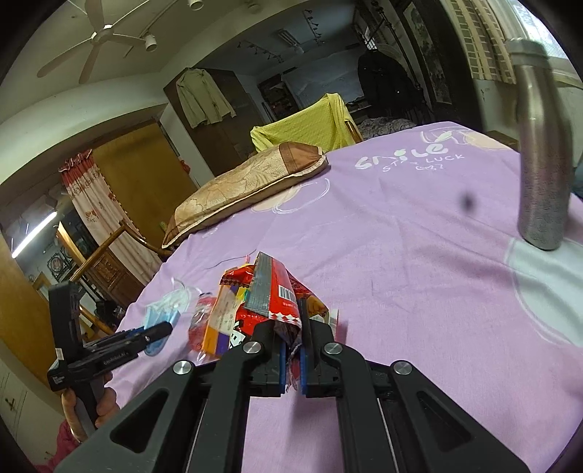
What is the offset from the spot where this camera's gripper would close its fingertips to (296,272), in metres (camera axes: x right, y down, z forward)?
(0.003, -0.004, 0.168)

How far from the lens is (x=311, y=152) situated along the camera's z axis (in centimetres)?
59.7

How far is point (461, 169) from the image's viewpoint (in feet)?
0.99

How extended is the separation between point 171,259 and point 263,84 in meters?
5.24

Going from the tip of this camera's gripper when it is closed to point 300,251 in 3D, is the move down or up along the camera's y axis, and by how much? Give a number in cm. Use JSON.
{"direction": "up", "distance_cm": 3.1}

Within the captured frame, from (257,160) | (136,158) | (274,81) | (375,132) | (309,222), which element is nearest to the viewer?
(309,222)

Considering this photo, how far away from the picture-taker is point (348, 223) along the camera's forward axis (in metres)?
0.33

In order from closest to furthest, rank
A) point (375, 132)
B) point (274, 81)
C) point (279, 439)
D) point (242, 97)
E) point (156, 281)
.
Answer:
point (279, 439) → point (156, 281) → point (375, 132) → point (242, 97) → point (274, 81)

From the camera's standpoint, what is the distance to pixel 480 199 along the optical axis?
0.734ft

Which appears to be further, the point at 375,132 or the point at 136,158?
the point at 375,132

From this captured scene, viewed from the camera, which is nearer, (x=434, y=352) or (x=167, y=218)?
(x=434, y=352)

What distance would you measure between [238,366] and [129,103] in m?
2.50

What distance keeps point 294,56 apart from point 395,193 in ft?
16.87

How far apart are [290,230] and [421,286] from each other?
0.26m

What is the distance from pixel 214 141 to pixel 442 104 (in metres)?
2.29

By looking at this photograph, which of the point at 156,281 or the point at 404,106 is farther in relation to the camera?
the point at 404,106

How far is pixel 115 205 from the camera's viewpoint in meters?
1.48

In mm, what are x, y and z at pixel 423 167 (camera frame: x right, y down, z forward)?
(256, -158, 366)

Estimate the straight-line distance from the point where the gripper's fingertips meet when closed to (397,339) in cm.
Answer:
10.1

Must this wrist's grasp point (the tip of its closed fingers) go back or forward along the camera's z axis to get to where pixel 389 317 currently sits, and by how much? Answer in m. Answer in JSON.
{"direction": "forward", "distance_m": 0.054}

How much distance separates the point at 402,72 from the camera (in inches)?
59.09

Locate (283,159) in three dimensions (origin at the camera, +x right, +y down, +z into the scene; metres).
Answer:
(-0.027, -0.251, 0.600)

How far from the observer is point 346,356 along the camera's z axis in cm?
7.2

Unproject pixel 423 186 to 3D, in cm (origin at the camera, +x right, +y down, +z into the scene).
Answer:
(21.4, -10.1, 31.5)

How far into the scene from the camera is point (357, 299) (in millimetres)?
217

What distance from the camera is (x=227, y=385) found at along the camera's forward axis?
0.06 meters

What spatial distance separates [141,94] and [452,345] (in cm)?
277.2
